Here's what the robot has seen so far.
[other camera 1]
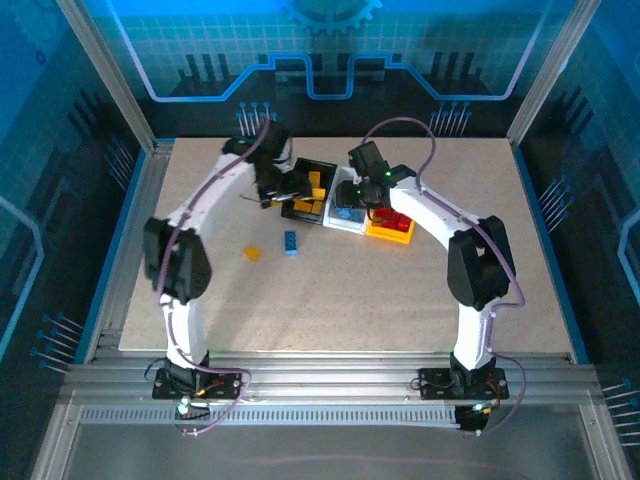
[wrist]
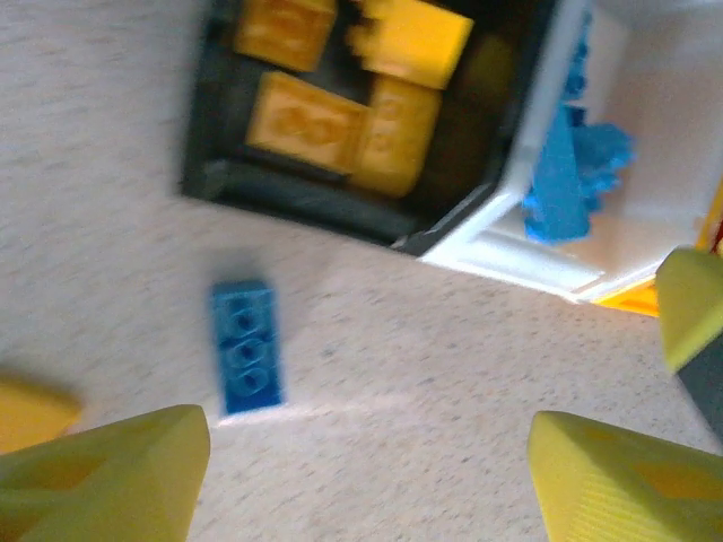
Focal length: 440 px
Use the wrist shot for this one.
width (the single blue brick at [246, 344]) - 3.1 cm
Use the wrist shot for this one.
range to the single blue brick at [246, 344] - 21.8 cm
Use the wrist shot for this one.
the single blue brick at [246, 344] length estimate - 6.7 cm
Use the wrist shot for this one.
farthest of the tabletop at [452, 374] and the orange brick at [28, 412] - The tabletop
